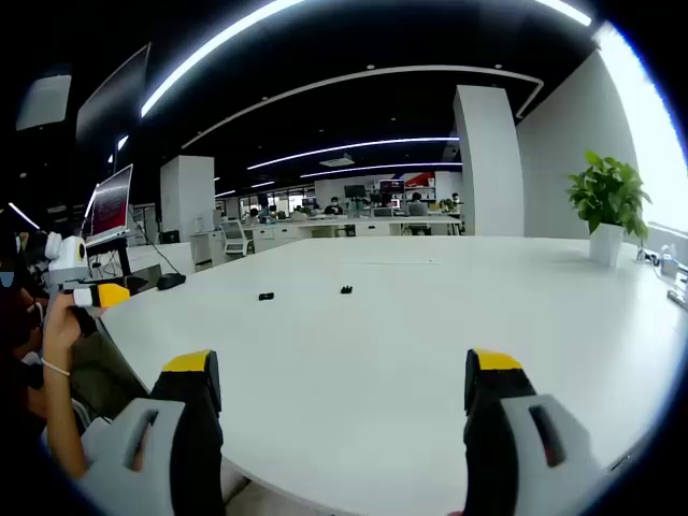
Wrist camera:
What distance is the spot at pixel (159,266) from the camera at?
158.7 centimeters
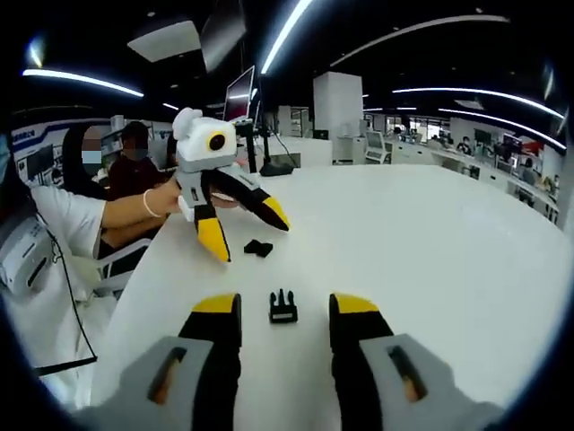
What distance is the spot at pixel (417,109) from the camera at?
391.4 centimeters
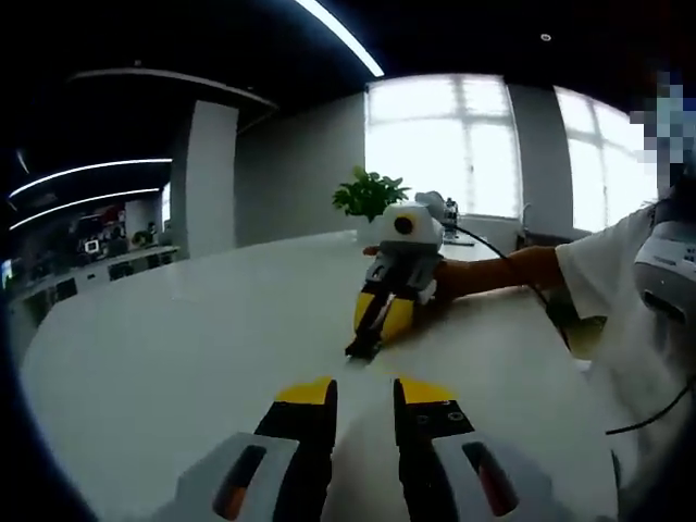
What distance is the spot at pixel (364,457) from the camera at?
10.4 centimeters
